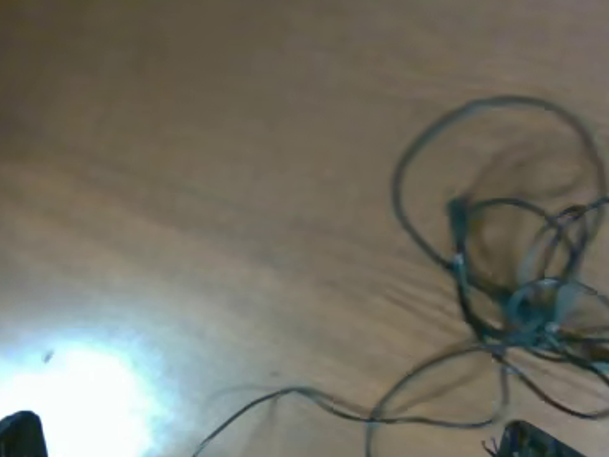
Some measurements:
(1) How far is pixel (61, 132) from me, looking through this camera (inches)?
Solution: 23.4
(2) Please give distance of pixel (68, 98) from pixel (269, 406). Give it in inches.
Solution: 16.2
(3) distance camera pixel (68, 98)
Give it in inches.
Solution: 23.6
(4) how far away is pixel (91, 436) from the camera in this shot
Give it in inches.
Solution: 20.5
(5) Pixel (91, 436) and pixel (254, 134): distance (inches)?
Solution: 13.5
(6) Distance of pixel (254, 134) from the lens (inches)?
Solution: 19.6
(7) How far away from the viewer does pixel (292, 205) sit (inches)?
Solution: 18.6
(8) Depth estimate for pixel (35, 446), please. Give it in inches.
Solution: 3.4
